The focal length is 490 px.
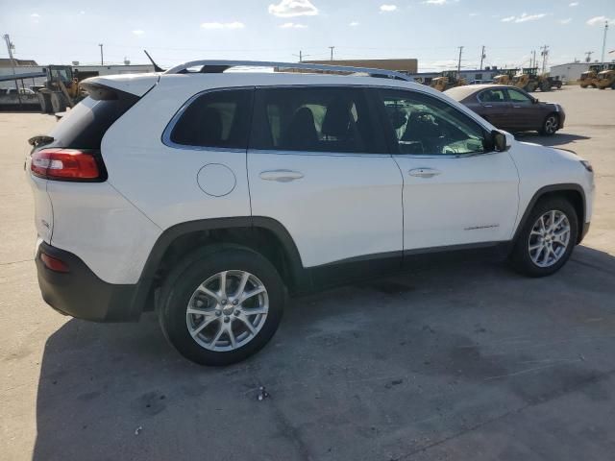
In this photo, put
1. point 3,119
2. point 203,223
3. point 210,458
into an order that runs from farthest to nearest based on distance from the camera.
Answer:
point 3,119
point 203,223
point 210,458

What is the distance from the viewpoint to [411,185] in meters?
3.61

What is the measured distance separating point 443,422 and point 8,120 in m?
28.4

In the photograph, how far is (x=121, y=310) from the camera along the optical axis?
294cm

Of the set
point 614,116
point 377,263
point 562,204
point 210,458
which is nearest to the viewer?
point 210,458

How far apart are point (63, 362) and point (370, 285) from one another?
2.54m

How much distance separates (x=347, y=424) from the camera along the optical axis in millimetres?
2635

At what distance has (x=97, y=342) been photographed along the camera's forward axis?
3.55 m

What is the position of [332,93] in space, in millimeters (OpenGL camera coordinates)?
(183, 984, -3531)

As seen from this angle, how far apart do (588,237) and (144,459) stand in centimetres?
535

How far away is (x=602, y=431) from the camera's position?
255 cm

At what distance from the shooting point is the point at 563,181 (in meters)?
4.37

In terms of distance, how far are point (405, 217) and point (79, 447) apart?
2.52m

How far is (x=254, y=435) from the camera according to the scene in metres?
2.58

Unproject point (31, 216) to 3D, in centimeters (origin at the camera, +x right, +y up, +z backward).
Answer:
(-382, 19, -679)

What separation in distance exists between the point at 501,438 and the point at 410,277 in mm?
2208

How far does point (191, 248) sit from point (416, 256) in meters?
1.72

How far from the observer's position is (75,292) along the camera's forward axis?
2863 millimetres

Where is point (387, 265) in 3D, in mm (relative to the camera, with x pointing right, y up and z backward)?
(606, -265, -3715)

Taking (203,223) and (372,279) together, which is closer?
(203,223)

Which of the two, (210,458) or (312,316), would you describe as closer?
(210,458)

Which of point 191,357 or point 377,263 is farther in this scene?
point 377,263

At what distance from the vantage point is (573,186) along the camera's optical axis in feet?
14.6
